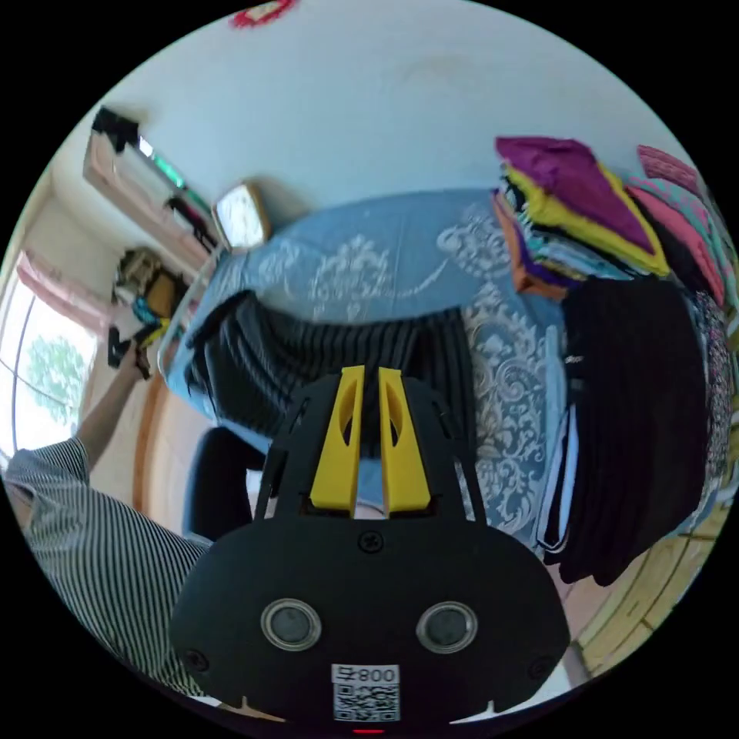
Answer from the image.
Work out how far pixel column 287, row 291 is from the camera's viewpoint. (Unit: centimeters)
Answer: roughly 64.2 centimeters
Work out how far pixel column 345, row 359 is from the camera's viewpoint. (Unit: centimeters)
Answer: roughly 44.2 centimeters
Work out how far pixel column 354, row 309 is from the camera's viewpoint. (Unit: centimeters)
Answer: roughly 51.3 centimeters
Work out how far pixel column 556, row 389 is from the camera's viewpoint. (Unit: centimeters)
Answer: roughly 27.1 centimeters
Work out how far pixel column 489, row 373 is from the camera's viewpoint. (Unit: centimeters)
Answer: roughly 35.3 centimeters
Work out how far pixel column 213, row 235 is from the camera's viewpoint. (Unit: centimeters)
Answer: roughly 91.7 centimeters
